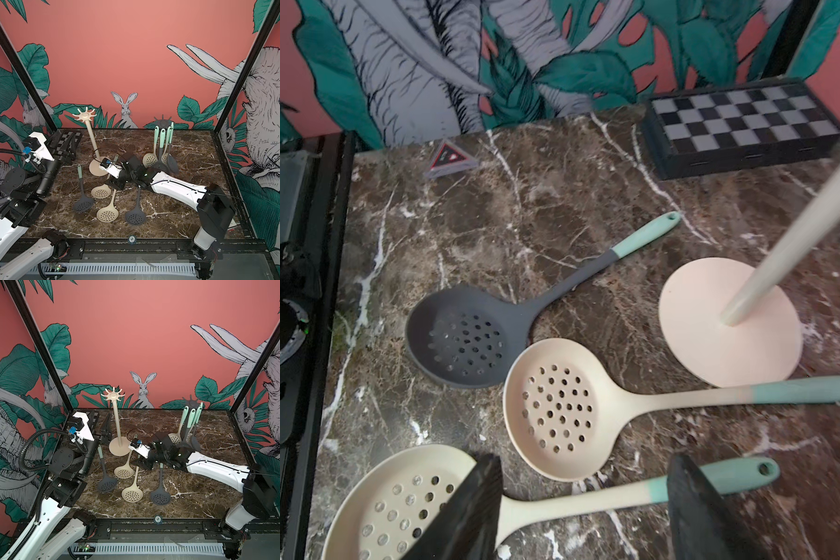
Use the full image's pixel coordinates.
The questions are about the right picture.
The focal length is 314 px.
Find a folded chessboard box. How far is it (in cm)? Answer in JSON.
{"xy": [743, 125], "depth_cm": 41.6}
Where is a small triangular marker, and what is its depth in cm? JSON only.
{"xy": [450, 157], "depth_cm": 42.9}
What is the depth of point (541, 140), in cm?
46.0
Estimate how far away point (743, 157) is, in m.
0.410
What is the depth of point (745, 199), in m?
0.402
